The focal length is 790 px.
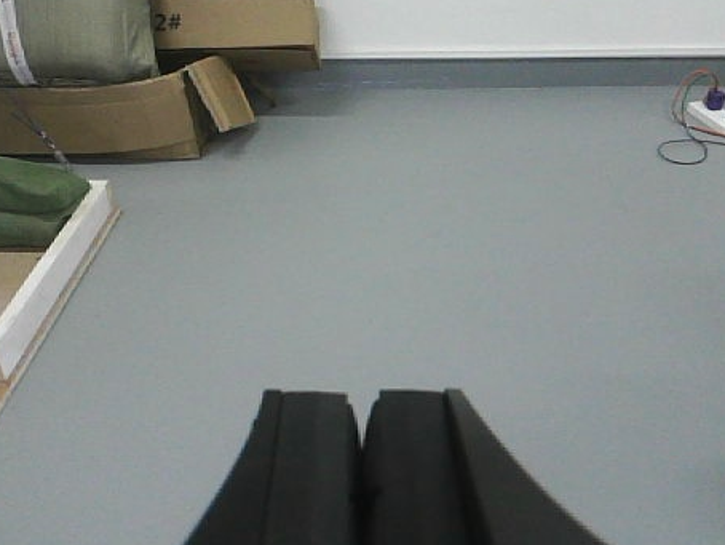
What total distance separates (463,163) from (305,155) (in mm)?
458

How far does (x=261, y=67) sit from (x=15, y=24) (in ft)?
2.325

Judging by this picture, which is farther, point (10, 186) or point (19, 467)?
point (10, 186)

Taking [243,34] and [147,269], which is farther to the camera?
[243,34]

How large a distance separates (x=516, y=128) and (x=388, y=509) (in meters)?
2.410

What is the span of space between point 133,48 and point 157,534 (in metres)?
1.367

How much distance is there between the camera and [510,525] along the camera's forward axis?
9.8cm

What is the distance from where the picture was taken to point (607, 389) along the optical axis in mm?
1455

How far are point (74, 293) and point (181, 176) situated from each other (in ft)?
1.870

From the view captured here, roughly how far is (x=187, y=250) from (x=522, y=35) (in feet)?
4.612

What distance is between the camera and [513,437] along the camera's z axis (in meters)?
1.333

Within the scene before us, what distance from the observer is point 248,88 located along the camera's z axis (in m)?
2.666

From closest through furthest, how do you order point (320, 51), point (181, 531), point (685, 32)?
1. point (181, 531)
2. point (320, 51)
3. point (685, 32)

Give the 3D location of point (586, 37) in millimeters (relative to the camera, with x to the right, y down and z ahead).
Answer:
(743, -780, 2610)

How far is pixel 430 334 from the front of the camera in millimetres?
1594

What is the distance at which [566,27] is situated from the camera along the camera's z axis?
8.497 ft

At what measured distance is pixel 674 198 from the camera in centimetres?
203.9

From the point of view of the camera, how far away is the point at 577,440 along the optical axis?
4.441 ft

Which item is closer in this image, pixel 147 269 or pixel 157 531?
pixel 157 531

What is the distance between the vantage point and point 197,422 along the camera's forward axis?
4.607ft

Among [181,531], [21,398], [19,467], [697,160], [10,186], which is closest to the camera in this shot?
[181,531]

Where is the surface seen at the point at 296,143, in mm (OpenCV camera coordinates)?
(-200, -391, 2372)

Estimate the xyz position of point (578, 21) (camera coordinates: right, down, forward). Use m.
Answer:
(0.708, -0.823, 2.577)
